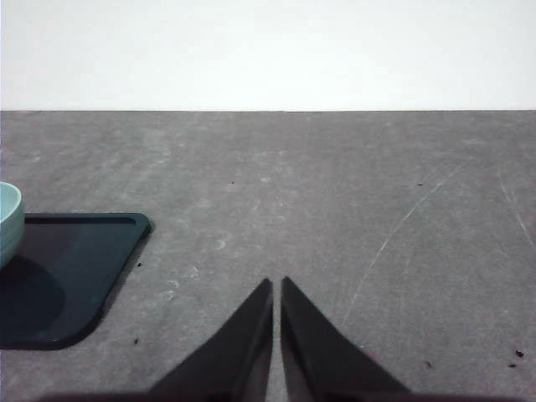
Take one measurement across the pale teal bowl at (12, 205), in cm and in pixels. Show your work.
Real size ~ 6.6 cm
Opposite edges: (12, 184), (12, 257)
Apparent size = 257 - 184 = 73 px
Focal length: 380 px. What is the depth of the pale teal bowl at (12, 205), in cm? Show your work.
Depth = focal length * real size / apparent size = 380 * 6.6 / 73 = 34.4 cm
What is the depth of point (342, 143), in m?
0.563
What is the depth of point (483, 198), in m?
0.420
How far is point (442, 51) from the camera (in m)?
0.639
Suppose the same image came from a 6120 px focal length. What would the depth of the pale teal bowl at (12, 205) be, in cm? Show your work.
Depth = focal length * real size / apparent size = 6120 * 6.6 / 73 = 553.3 cm
